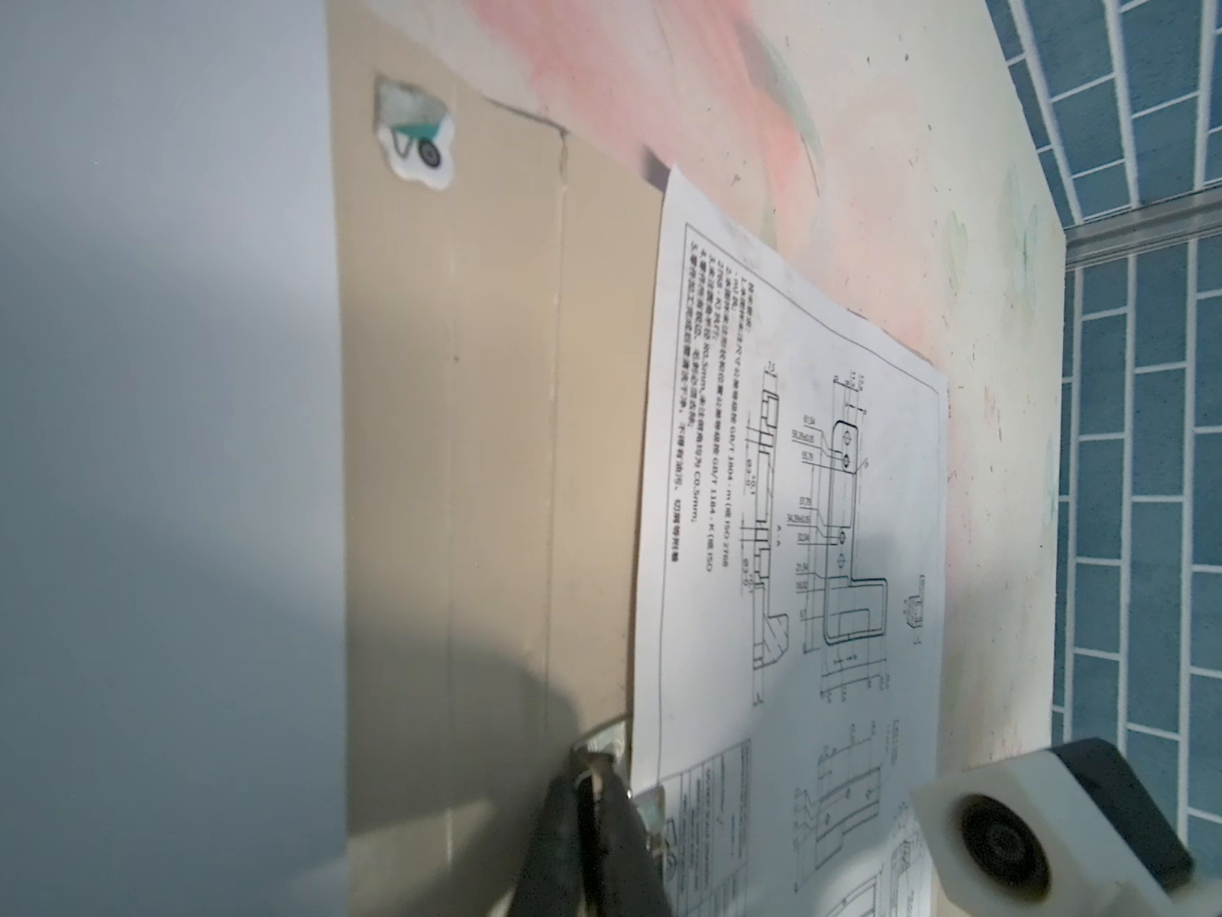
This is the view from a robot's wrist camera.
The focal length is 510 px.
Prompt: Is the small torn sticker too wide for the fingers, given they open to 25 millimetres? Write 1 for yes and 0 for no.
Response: 0

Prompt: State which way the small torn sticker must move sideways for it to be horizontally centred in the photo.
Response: Right.

